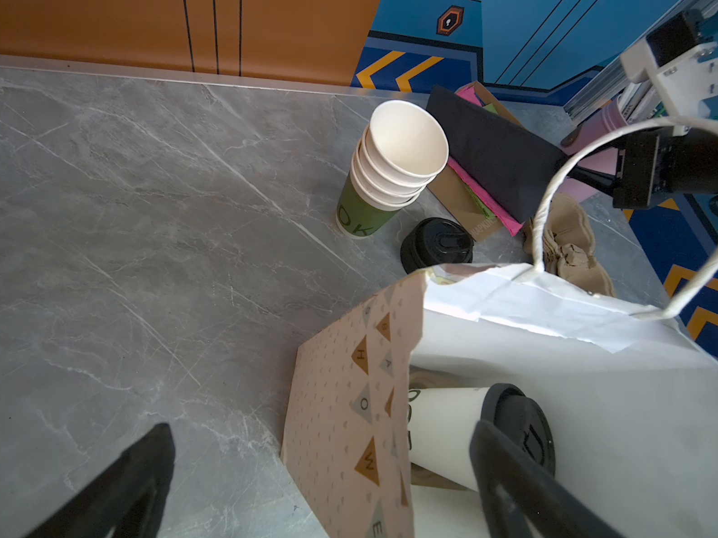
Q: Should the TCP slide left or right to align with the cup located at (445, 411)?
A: right
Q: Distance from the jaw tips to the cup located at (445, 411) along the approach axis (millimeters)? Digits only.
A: 123
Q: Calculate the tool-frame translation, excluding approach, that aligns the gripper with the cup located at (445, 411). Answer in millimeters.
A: right: 109 / down: 139
